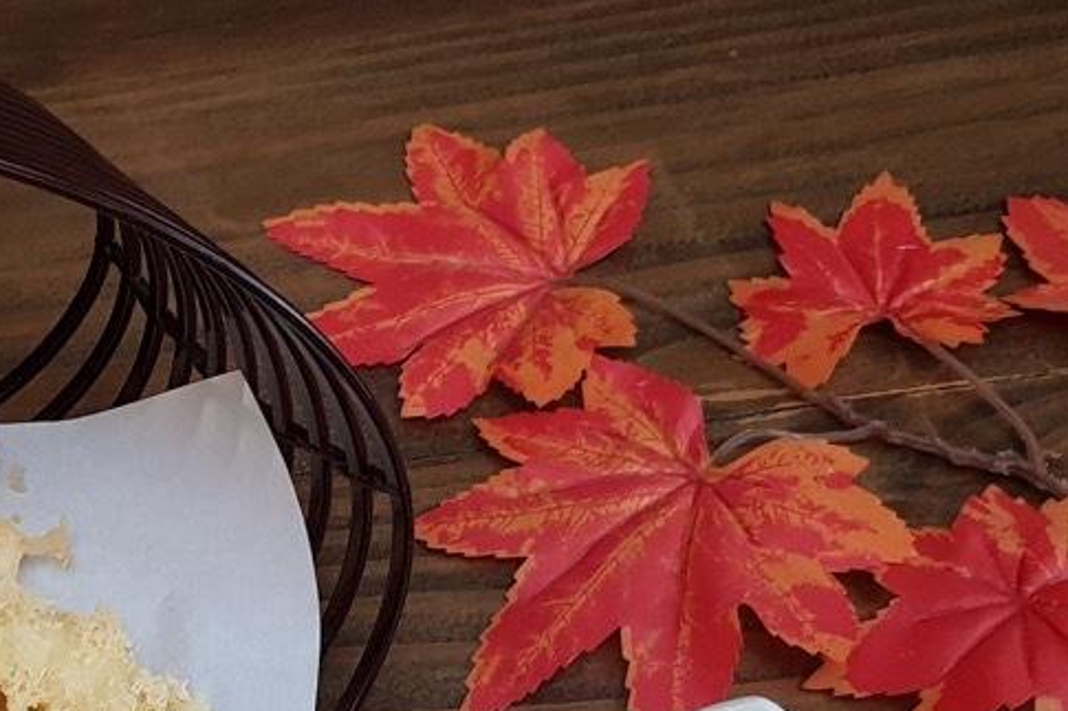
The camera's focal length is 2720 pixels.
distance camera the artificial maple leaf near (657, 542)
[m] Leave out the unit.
0.439
